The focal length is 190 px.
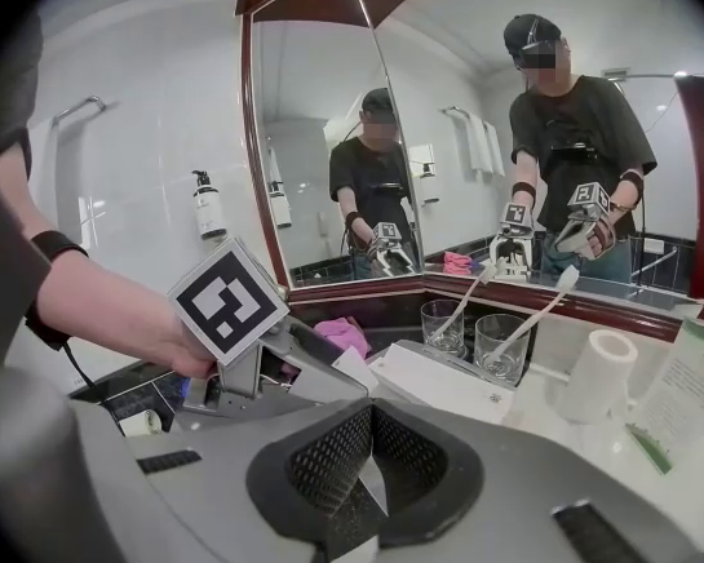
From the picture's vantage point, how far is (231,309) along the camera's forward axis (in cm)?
12.2

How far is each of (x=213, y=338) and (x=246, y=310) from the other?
0.03 meters

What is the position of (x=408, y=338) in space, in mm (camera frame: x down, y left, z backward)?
(128, -126, -409)

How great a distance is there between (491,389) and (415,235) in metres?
0.31

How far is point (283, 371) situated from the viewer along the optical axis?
0.15 m

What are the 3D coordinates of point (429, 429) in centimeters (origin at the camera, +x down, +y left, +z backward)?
(5.9, -3.0, -6.1)

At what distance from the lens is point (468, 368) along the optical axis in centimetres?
21.5

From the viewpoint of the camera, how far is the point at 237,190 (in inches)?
18.24

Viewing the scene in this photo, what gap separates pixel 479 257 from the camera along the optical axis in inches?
42.65

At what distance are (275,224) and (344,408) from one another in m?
0.51

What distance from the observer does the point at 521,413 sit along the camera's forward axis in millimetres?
138

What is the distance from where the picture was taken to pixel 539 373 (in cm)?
20.1

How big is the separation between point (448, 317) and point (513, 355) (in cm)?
12.4

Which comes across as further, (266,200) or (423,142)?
(423,142)

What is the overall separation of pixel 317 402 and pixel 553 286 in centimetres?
31.8

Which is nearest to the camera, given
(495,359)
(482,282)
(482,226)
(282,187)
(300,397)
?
(300,397)

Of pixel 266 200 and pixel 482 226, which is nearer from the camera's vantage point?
pixel 266 200

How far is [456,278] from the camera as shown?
0.33 meters

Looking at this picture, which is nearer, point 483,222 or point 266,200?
point 266,200

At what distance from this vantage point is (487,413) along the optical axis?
14.1 centimetres

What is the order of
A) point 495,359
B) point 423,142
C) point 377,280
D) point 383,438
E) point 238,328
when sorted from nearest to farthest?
point 383,438 → point 238,328 → point 495,359 → point 377,280 → point 423,142

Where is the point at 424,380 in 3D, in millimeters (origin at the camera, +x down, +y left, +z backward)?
(122, -88, -212)

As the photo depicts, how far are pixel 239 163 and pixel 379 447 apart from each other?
0.64 metres
